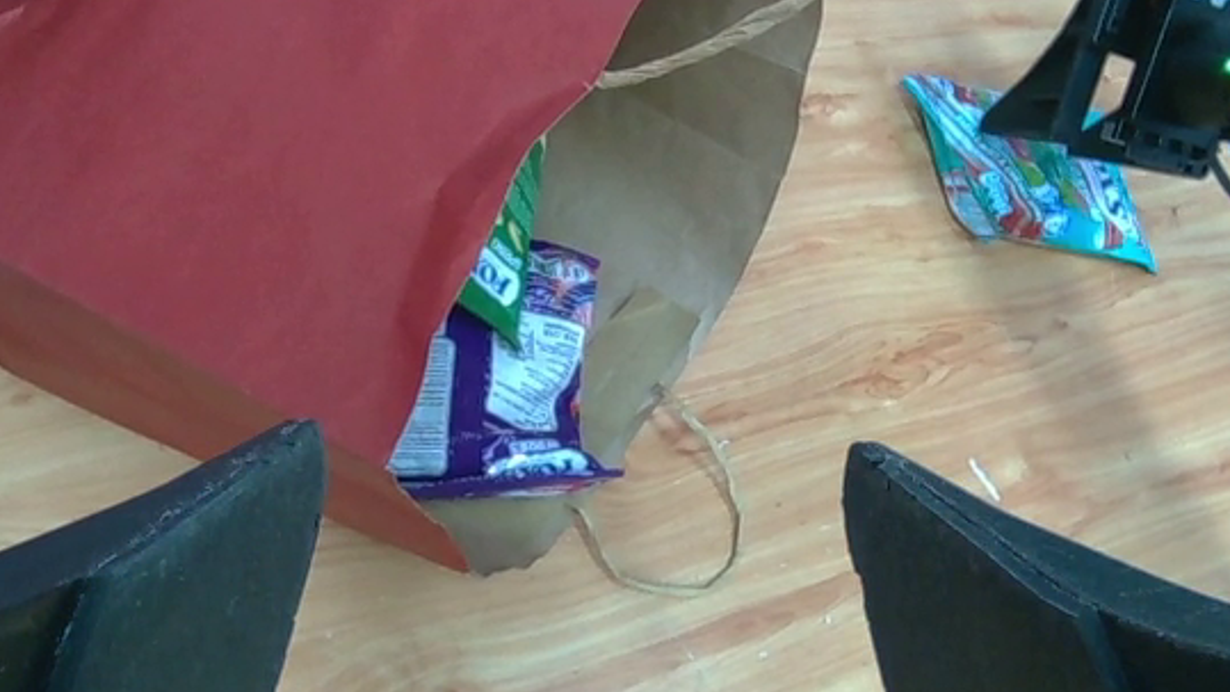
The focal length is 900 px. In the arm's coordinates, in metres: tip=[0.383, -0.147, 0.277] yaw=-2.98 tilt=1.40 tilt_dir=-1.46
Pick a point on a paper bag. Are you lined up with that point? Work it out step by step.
Paper bag: pixel (252, 126)
Going straight down, the gripper lands at: (426, 685)
Error right in the picture ≈ -0.082 m
Error up in the picture ≈ 0.123 m
Picture right, in the arm's axes = (cos(yaw), sin(yaw)) = (cos(-2.98), sin(-2.98)) = (-0.987, -0.161)
Picture up, in the arm's axes = (-sin(yaw), cos(yaw)) = (0.161, -0.987)
Move = error right × picture right + error up × picture up = -0.082 × (-0.987, -0.161) + 0.123 × (0.161, -0.987) = (0.101, -0.108) m
Target = tip + move = (0.383, -0.147) + (0.101, -0.108) = (0.484, -0.255) m
Distance to move = √(0.101² + (-0.108)²) = 0.148 m
Lined up (within 0.02 m)? 0.148 ≥ 0.02, so no
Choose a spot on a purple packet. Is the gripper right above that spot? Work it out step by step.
Purple packet: pixel (503, 389)
Going straight down, the gripper lands at: (426, 685)
Error right in the picture ≈ 0.017 m
Error up in the picture ≈ 0.118 m
Picture right, in the arm's axes = (cos(yaw), sin(yaw)) = (cos(-2.98), sin(-2.98)) = (-0.987, -0.161)
Picture up, in the arm's axes = (-sin(yaw), cos(yaw)) = (0.161, -0.987)
Move = error right × picture right + error up × picture up = 0.017 × (-0.987, -0.161) + 0.118 × (0.161, -0.987) = (0.002, -0.119) m
Target = tip + move = (0.383, -0.147) + (0.002, -0.119) = (0.385, -0.266) m
Distance to move = √(0.002² + (-0.119)²) = 0.119 m
Lined up (within 0.02 m)? 0.119 ≥ 0.02, so no
